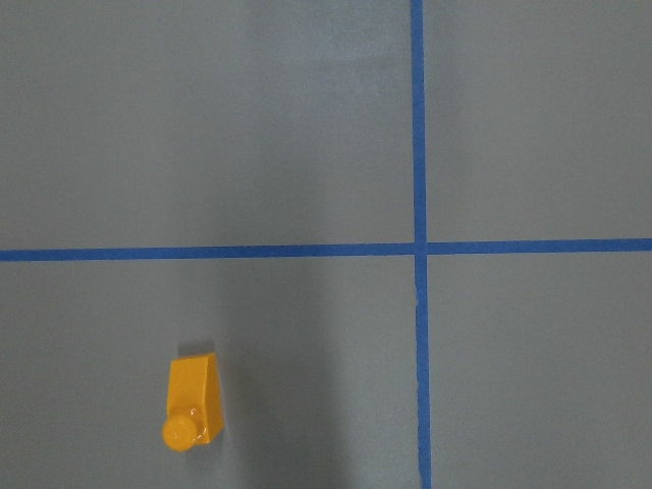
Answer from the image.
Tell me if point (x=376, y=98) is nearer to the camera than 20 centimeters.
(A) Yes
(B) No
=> (B)
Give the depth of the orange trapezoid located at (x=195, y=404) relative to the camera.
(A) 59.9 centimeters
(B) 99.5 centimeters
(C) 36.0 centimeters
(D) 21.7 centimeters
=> (C)
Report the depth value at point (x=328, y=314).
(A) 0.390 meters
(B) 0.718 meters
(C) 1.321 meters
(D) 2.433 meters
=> (A)
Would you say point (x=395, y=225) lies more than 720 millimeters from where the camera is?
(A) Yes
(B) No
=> (B)
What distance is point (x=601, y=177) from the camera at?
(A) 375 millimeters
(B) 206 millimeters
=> (A)
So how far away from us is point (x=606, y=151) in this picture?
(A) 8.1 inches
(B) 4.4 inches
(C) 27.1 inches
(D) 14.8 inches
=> (D)
